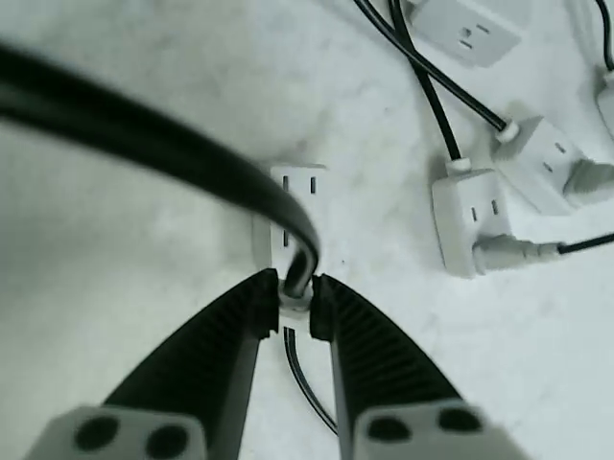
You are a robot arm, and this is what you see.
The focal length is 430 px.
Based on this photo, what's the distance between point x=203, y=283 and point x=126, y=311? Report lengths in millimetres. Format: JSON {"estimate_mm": 31}
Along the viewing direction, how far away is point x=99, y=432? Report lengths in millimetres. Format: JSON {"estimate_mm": 71}
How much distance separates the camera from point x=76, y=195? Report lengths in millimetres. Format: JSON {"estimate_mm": 167}
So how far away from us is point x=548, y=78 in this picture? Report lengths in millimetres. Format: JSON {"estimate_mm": 230}
